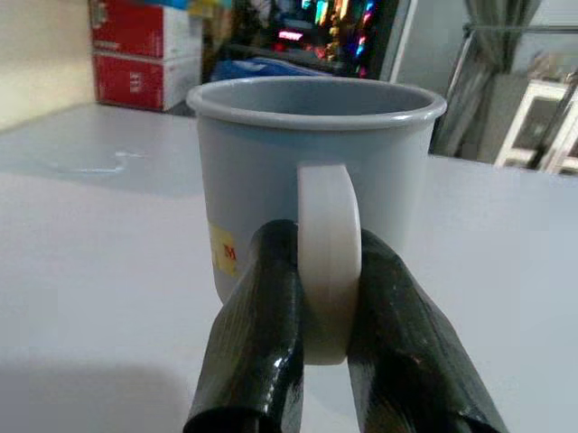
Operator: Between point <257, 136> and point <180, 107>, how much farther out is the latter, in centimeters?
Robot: 77.2 centimetres
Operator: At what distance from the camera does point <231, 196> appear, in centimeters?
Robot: 11.6 centimetres
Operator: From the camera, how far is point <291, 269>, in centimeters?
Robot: 6.9 centimetres
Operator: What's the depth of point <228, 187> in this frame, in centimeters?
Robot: 11.5 centimetres
